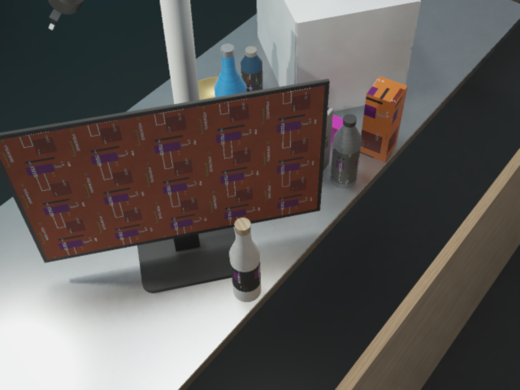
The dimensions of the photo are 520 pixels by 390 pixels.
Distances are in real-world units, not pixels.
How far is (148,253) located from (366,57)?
2.360 ft

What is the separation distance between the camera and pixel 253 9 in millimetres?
3151

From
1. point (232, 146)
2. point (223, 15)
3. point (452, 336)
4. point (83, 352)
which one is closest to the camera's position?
point (232, 146)

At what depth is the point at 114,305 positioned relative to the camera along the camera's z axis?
4.636 feet

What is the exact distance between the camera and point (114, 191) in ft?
4.204

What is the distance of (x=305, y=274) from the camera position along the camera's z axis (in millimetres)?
2195

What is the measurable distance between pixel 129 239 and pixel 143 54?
1721 millimetres

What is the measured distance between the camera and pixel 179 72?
51.59 inches

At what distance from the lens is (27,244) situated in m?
1.519

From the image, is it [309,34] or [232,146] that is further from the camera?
[309,34]

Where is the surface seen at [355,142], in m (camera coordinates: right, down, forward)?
(0.213, -0.117, 1.497)

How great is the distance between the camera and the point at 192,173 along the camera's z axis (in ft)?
4.237

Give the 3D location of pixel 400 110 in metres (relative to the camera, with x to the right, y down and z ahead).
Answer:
(0.330, -0.198, 1.578)

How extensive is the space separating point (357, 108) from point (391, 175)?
28.81 inches

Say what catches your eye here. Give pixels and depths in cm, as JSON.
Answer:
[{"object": "monitor", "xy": [170, 179], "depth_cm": 129.0}, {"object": "box", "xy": [382, 118], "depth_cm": 155.8}]

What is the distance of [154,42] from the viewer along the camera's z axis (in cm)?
300.5

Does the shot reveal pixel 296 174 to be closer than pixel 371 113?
Yes

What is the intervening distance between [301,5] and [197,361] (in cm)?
84.6
